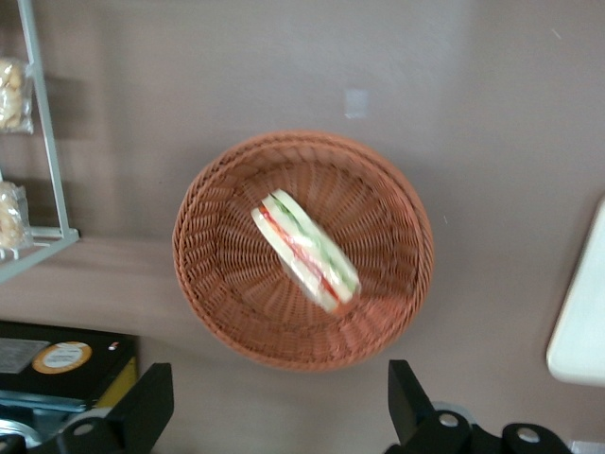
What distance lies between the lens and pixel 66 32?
410 mm

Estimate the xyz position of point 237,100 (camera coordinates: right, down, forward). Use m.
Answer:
(-0.078, -0.152, 0.423)

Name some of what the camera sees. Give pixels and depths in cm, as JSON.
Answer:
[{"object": "sandwich", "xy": [304, 250], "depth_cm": 37.5}, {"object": "cream tray", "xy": [579, 331], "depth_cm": 48.5}, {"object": "round reddish-brown basket", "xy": [217, 312], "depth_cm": 46.0}]

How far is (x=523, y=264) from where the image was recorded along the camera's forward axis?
0.464 m

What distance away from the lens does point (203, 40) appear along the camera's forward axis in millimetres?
404

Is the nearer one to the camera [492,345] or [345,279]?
[345,279]

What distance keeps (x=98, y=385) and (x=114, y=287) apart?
0.132 metres

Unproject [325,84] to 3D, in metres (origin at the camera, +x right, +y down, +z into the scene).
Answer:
(0.023, -0.166, 0.412)

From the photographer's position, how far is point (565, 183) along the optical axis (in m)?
0.430

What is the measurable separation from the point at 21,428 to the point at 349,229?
434 mm

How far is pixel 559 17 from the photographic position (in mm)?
379

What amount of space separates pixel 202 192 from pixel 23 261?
214 mm

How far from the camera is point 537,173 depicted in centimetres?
42.8

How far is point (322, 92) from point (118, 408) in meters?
0.378

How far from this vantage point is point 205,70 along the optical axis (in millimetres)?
414

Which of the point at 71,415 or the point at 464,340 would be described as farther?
the point at 464,340

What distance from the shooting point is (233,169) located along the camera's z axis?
1.304ft

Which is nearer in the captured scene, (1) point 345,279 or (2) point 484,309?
(1) point 345,279
